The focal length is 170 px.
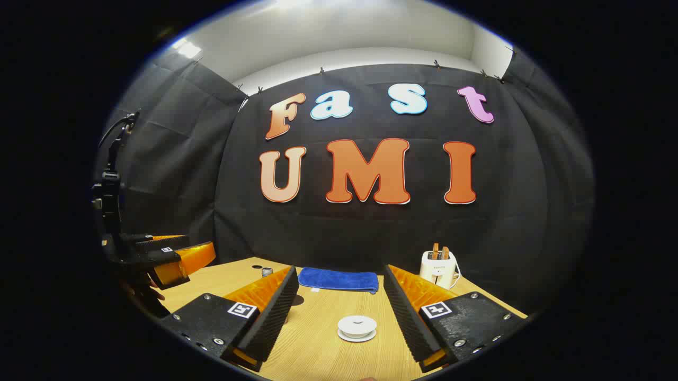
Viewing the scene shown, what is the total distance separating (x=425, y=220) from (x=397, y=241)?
0.15m

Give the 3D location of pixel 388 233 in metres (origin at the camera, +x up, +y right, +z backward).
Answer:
(-0.179, 0.202, -0.656)

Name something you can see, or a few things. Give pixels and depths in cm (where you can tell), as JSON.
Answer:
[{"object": "white teacup", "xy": [357, 328]}, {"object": "folded blue cloth", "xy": [339, 280], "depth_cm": 61.1}, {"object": "white toaster", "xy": [437, 269], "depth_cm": 40.7}]

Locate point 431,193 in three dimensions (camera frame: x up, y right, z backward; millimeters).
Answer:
(6, 373, -606)

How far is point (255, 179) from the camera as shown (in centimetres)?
84.3

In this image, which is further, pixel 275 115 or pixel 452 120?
pixel 275 115

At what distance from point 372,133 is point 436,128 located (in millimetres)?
301

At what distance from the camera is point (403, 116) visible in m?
0.65

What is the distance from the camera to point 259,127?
0.87 meters

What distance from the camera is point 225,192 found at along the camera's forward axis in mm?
829

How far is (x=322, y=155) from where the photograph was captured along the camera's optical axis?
2.429ft

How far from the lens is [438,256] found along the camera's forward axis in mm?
509

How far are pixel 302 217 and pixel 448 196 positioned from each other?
2.130ft

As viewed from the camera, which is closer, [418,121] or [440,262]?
[440,262]

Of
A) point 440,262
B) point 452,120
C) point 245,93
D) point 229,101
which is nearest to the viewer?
point 440,262

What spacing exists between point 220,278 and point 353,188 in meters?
0.73

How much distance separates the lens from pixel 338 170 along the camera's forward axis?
2.343ft

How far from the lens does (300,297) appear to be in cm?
47.4
